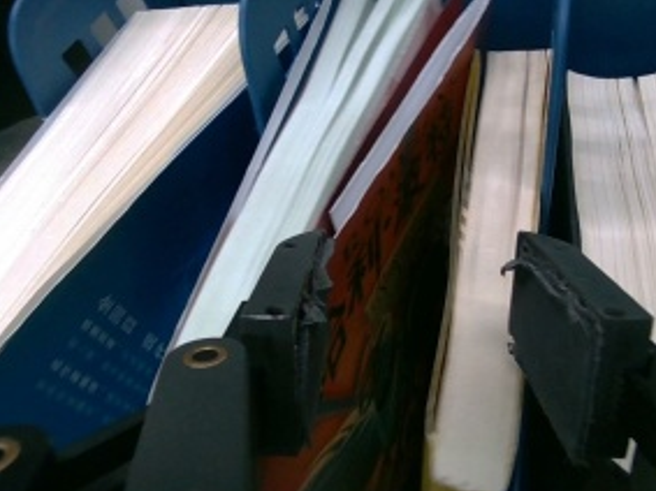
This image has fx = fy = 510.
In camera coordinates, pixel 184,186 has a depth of 6.1 in.
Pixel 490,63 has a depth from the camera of 6.7 in.
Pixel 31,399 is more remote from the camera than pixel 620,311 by 2.7 in.
